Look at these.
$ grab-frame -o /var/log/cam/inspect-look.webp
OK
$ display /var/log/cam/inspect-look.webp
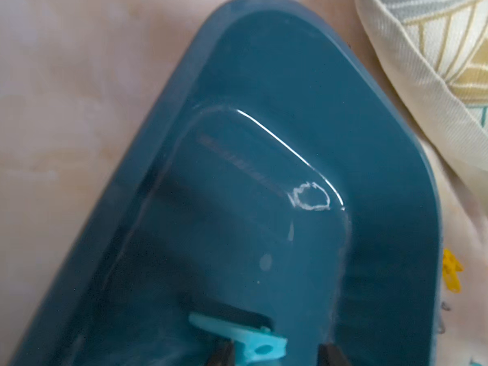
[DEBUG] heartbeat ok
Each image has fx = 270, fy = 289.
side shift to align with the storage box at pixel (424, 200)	3.6 inches to the right.
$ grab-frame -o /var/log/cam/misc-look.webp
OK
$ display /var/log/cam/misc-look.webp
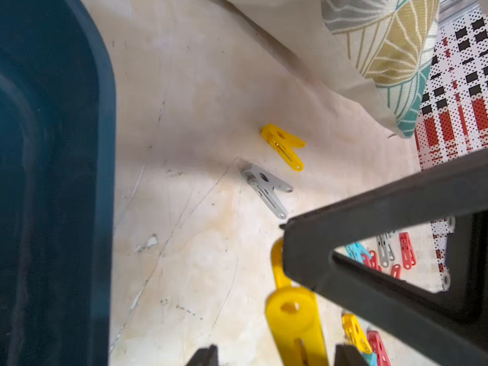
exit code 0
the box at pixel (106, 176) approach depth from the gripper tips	1.0 inches.
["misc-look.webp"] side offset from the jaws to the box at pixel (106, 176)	2.3 inches to the left.
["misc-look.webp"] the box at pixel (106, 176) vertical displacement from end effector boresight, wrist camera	2.1 inches up.
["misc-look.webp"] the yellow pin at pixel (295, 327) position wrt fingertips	0.2 inches to the right, 0.8 inches up and 0.2 inches back.
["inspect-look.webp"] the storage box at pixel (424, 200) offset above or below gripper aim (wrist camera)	0.6 inches up.
